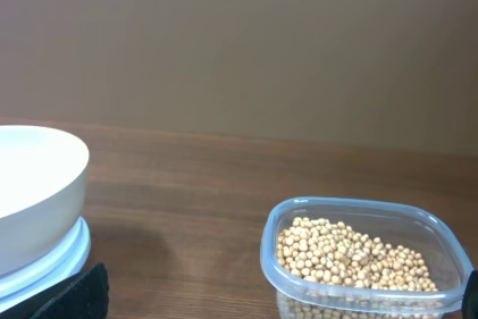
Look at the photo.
In the wrist-mounted camera's frame, is an up or a down shift needed to point at the container at (390, 317)? Answer: down
My fingers vs the bowl at (7, 170): how far apart, left to right? Answer: left: 27.3 centimeters
Lateral offset, tool tip to the container at (390, 317)? Answer: right: 7.2 centimeters
Robot, how far forward along the gripper's pointing direction is the bowl at (7, 170) from your fingertips? Answer: approximately 24.0 centimeters
Along the line the hand is pointing, how far ahead of the fingertips does the container at (390, 317) lie? Answer: approximately 11.6 centimeters
